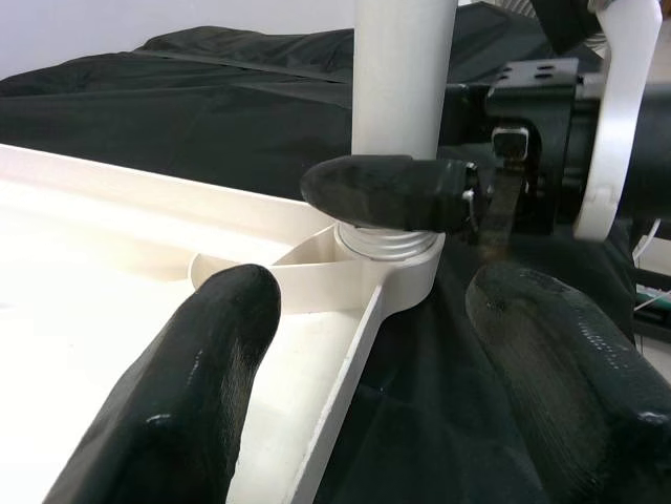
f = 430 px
How far are the spot at pixel (425,131) and the spot at pixel (29,298) from each other?
A: 149 mm
B: 417 mm
C: 296 mm
D: 210 mm
=> D: 210 mm
Distance of the spot at pixel (34,72) relative to the spot at pixel (107,240)?
A: 521 mm
B: 278 mm
C: 149 mm
D: 975 mm
=> B: 278 mm
Nearer to camera: the spot at pixel (194,215), or the spot at pixel (425,131)?
A: the spot at pixel (425,131)
B: the spot at pixel (194,215)
=> A: the spot at pixel (425,131)
camera to the spot at pixel (107,240) distance pls
A: 139 mm
B: 236 mm
C: 81 mm
D: 401 mm
=> B: 236 mm
depth from camera for the spot at pixel (34,72)
A: 698 mm
B: 399 mm
C: 228 mm
D: 1222 mm
=> B: 399 mm
